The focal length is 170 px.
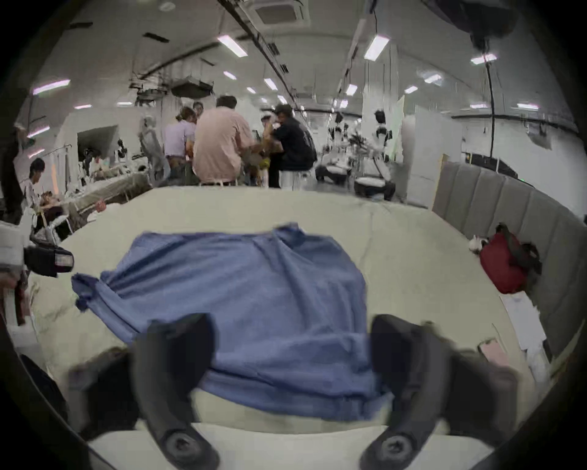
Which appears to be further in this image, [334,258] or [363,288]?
[334,258]

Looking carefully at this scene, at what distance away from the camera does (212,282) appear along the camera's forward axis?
12.47 inches

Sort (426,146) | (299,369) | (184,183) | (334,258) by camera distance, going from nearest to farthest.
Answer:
(299,369) < (334,258) < (184,183) < (426,146)

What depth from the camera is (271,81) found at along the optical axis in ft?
17.154

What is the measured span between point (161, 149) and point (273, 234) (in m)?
1.628

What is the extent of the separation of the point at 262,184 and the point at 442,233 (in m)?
1.851

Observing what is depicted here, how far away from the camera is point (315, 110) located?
661.7 cm

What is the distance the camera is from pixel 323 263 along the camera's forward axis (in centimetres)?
37.0

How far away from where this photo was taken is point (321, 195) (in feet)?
3.039

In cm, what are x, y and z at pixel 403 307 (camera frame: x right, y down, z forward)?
(21.8, 14.3, 28.0)

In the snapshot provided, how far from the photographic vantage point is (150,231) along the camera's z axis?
1.564 ft

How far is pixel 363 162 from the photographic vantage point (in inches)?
131.83

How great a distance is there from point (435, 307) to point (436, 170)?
10.477 ft

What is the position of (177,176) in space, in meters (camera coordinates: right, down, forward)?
(-1.210, -0.612, 1.483)

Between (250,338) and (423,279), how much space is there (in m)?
0.412

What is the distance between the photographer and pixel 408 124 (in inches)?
92.39

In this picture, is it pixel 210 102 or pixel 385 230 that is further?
pixel 210 102

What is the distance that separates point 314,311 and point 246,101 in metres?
8.575

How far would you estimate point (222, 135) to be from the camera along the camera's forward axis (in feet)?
3.841

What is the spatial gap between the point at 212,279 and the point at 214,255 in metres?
0.086

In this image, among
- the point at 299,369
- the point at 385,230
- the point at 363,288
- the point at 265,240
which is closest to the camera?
the point at 299,369

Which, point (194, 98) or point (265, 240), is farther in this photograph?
point (194, 98)

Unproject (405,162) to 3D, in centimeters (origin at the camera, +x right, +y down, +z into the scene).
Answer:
(207.7, -134.3, 260.7)
